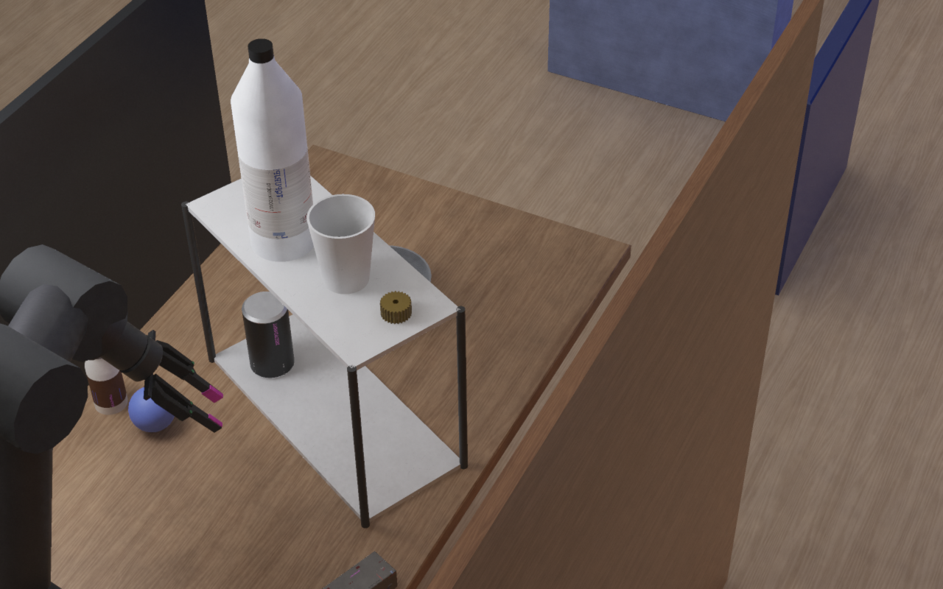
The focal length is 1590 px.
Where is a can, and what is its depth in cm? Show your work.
Pixel: (267, 335)
Opposite edges: (262, 291), (275, 377)
Span in pixels = √((275 − 262)² + (377 − 291)²) = 87 px
True span ≈ 13.3 cm
Distance = focal length × true span ÷ span in pixels = 1590 × 13.3 ÷ 87 = 243.1 cm
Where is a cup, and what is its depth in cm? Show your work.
Pixel: (342, 241)
Opposite edges: (340, 194), (340, 293)
Span in pixels = 293 − 194 = 99 px
True span ≈ 12.6 cm
Distance = focal length × true span ÷ span in pixels = 1590 × 12.6 ÷ 99 = 202.4 cm
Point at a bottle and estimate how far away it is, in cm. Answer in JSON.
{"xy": [106, 386], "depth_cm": 226.8}
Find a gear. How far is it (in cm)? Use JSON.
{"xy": [395, 307], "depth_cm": 199.4}
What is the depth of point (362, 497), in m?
2.11
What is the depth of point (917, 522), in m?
3.11
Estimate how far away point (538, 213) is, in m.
3.80
